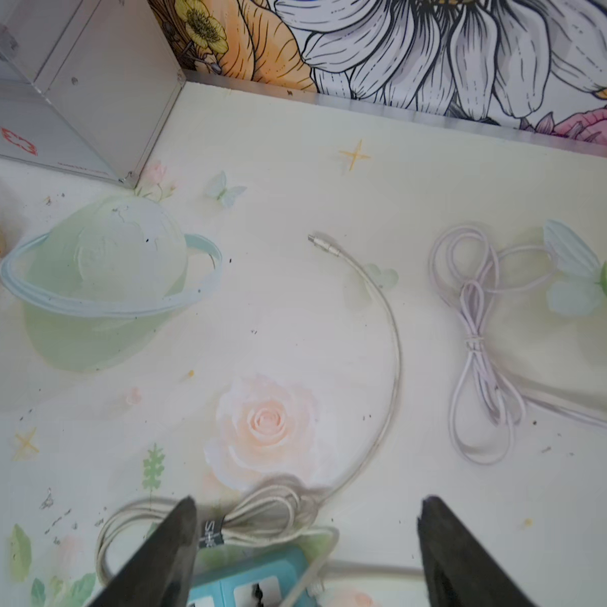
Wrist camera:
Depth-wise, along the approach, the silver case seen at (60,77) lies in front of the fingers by 286 millimetres.
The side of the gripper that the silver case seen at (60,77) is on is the left.
